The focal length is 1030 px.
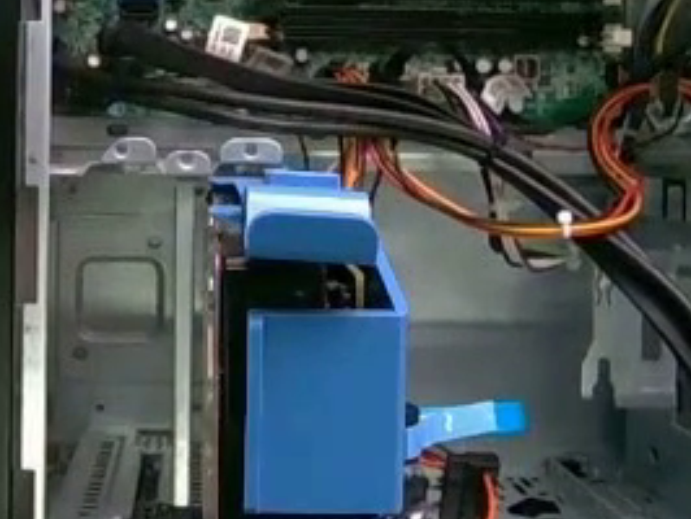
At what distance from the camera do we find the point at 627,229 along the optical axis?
0.44 m

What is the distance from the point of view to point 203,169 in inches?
11.08

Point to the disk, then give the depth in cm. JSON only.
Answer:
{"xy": [323, 372], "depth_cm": 12.7}

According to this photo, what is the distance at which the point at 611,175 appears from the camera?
39.8 centimetres

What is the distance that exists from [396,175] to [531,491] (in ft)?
0.50

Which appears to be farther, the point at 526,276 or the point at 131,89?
the point at 526,276

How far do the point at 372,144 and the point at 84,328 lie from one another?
15.3 centimetres

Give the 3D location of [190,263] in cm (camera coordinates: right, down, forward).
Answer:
(-6.6, 0.1, 43.7)

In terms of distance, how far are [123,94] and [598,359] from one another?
0.21 metres

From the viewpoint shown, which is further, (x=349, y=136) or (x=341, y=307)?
(x=349, y=136)

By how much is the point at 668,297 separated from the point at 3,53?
0.23m

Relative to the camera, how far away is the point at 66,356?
0.43 meters

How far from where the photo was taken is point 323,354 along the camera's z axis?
12.7 centimetres

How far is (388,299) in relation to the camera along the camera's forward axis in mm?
132

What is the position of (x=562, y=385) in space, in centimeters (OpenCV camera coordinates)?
(9.3, 5.4, 47.2)

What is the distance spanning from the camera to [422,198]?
367 millimetres

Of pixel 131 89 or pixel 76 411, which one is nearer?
pixel 131 89

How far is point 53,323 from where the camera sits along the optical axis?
0.43 m
